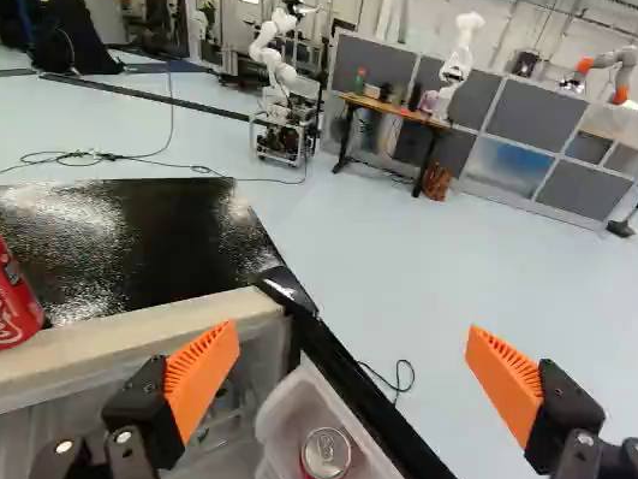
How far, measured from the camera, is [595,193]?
2.790m

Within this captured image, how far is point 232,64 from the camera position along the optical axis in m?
5.485

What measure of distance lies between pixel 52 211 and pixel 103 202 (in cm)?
6.4

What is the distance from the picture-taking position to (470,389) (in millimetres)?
1166

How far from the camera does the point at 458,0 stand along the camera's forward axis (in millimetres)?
6167

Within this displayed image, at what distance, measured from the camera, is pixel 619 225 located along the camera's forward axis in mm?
2843

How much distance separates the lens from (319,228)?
2.160m

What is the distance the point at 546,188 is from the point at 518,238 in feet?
3.158

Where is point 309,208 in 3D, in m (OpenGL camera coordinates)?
(-0.069, 0.234, -2.384)

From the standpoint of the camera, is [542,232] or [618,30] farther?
[618,30]

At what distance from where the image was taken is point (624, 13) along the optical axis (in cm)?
506.0

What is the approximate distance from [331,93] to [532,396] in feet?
11.618

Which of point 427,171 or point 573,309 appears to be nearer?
point 573,309

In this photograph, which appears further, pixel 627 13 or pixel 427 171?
pixel 627 13

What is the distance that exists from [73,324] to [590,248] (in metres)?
3.771

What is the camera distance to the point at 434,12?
6.292 metres

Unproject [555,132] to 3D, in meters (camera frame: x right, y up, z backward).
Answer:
(2.398, 1.085, -2.742)

